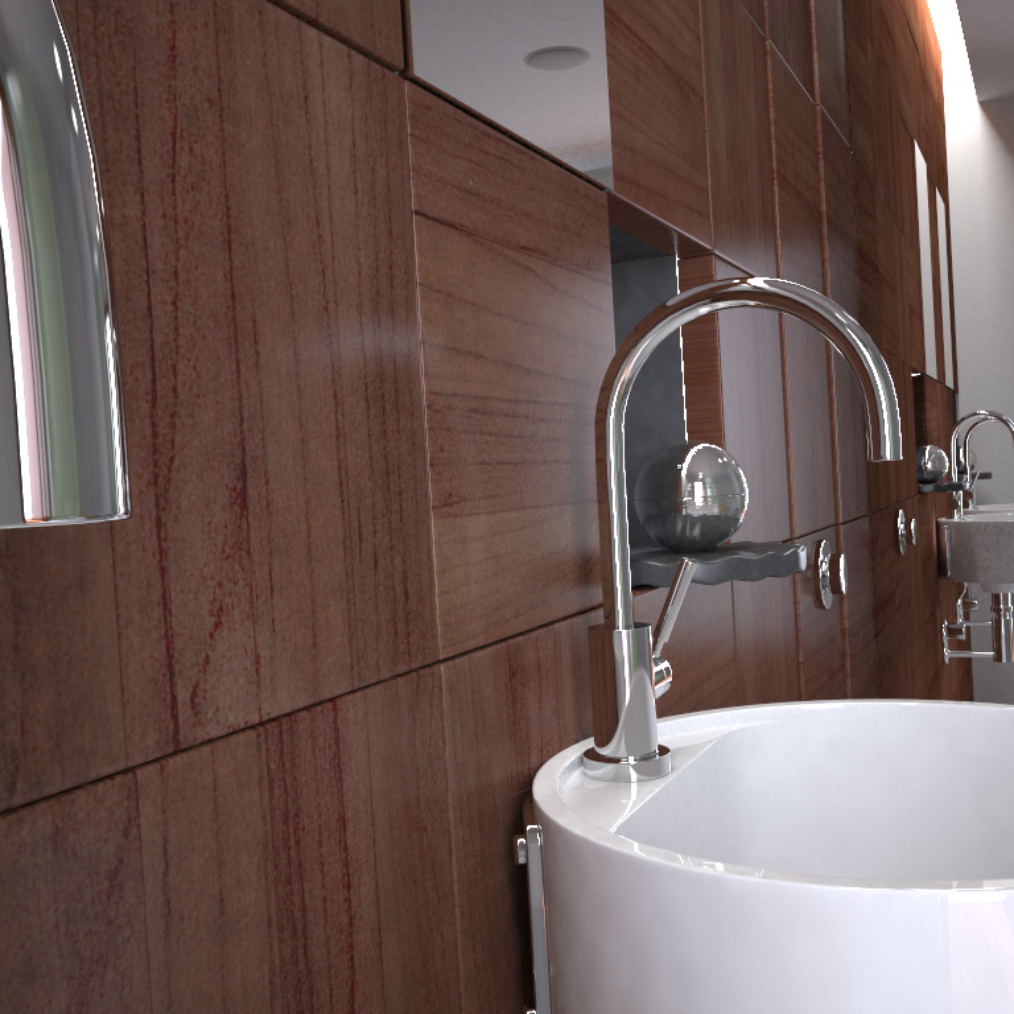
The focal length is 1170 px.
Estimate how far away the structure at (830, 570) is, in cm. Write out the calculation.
Opposite edges: (826, 539), (829, 609)
Real span ≈ 9.7 cm
Apparent span = sqrt((829 - 826)^2 + (609 - 539)^2) = 70 px
Distance from the camera = focal length * real span / apparent span = 1170 * 9.7 / 70 = 162.1 cm
